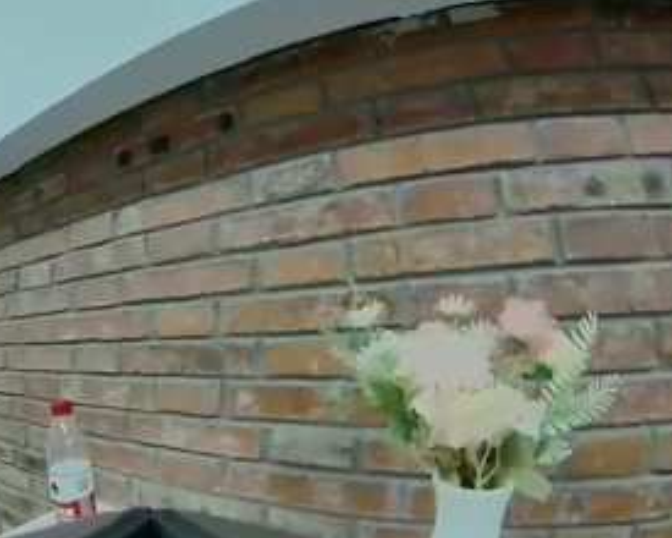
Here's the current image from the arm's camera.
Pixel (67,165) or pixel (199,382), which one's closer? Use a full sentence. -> From the camera's viewpoint, the closer of pixel (199,382) and pixel (67,165) is pixel (199,382).
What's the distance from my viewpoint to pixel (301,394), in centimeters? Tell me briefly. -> Looking through the camera, pixel (301,394) is about 45.7 cm away.
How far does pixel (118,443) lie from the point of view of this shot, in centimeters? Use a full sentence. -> Seen from the camera, pixel (118,443) lies at a depth of 48.2 cm.
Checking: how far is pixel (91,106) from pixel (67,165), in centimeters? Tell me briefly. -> From pixel (91,106) to pixel (67,165) it is 18.7 cm.
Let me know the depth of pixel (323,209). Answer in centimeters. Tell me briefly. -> The scene depth at pixel (323,209) is 48.3 cm.
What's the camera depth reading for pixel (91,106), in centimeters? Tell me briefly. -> The camera is separated from pixel (91,106) by 45.6 cm.
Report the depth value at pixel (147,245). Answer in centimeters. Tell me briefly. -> The camera sees pixel (147,245) at a depth of 51.7 cm.
